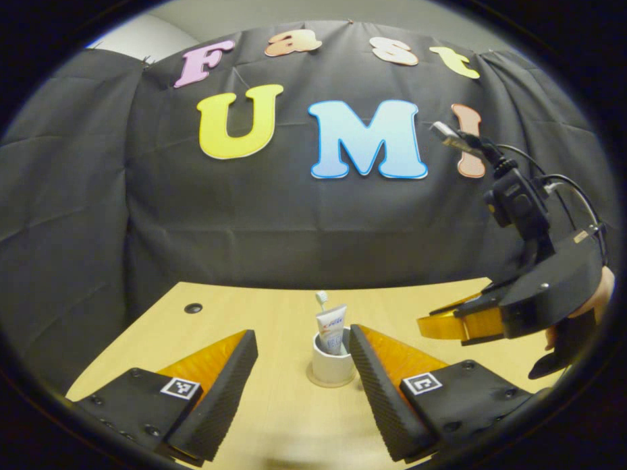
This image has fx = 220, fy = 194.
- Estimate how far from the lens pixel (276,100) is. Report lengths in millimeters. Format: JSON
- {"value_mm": 605}
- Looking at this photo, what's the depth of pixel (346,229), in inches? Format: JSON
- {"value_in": 28.0}
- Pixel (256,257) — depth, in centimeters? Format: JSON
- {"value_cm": 74.9}
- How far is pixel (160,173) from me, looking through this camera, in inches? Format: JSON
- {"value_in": 26.6}
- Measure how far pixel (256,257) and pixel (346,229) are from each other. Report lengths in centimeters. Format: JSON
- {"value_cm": 33.5}
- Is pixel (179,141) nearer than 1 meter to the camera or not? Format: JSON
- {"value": true}
